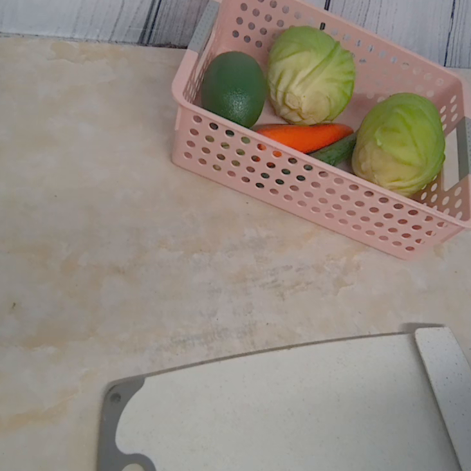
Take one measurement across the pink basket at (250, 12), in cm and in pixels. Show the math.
True size ≈ 20.6 cm
Edge pixels: (297, 215), (376, 36)
Apparent size = √((376 - 297)² + (215 - 36)²) = 196 px
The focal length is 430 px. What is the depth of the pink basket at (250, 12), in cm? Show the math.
Depth = focal length × true size / apparent size = 430 × 20.6 / 196 = 45.2 cm
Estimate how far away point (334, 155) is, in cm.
45.3
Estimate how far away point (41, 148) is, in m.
0.383
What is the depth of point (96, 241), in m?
0.358
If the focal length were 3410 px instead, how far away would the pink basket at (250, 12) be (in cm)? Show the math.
Depth = focal length × true size / apparent size = 3410 × 20.6 / 196 = 358.4 cm
